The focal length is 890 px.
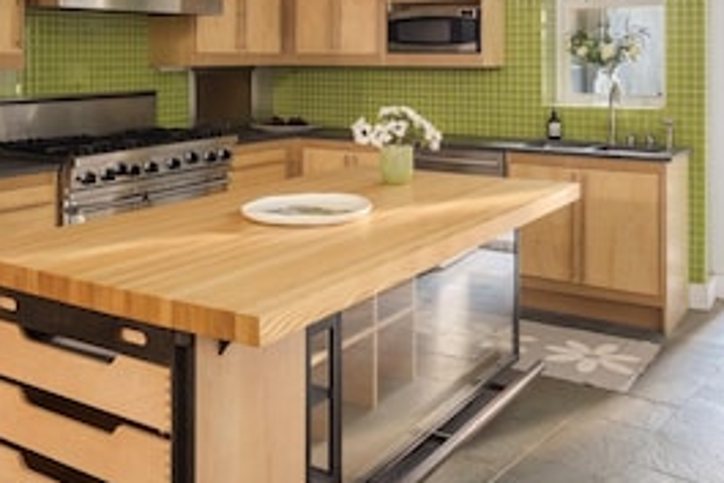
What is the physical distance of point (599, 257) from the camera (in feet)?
16.1

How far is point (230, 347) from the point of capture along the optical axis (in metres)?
2.07

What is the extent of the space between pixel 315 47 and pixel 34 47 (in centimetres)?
193

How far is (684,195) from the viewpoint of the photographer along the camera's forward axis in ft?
16.8

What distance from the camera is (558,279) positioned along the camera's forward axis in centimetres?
510

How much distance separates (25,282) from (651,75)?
4358 millimetres

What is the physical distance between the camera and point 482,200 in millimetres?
3157

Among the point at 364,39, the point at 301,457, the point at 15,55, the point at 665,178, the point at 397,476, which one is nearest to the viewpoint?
the point at 301,457

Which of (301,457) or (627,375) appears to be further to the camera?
(627,375)

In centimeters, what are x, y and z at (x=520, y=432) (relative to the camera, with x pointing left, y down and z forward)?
(-59, 71, 351)

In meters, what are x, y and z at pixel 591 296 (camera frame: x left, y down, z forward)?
(-1.24, 0.28, 5.02)

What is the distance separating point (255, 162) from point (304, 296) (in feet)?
11.9

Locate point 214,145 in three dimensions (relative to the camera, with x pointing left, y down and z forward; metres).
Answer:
(0.85, -0.55, 5.02)

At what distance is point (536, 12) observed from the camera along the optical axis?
5.53 m

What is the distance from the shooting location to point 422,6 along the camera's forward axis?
5545mm

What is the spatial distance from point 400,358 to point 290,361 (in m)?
0.78

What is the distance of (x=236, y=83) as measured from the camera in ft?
20.2

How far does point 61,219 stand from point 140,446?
2393 millimetres

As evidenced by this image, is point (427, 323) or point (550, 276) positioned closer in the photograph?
point (427, 323)

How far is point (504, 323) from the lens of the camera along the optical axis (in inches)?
152

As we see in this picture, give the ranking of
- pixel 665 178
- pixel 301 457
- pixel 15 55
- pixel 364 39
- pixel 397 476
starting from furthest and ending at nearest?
pixel 364 39 > pixel 665 178 > pixel 15 55 > pixel 397 476 > pixel 301 457

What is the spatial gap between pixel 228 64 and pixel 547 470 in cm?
338

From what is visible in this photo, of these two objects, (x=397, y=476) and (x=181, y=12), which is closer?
(x=397, y=476)
